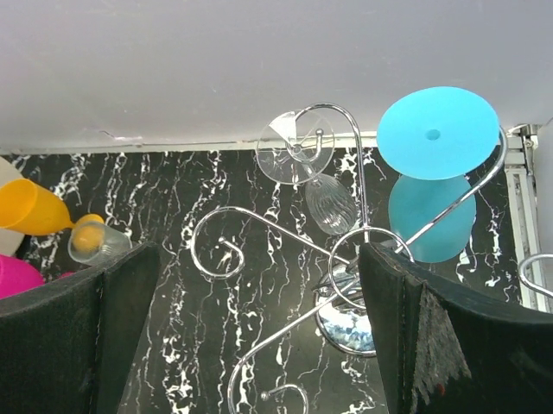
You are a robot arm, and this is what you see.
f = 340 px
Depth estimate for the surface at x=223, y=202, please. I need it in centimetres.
63.2 centimetres

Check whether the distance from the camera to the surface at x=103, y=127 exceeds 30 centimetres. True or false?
True

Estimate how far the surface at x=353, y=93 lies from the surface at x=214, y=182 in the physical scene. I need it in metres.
0.297 metres

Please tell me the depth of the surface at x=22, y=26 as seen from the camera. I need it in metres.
0.475 metres

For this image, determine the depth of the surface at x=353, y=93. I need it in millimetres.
544 millimetres

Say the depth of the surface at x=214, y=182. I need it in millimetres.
650 millimetres

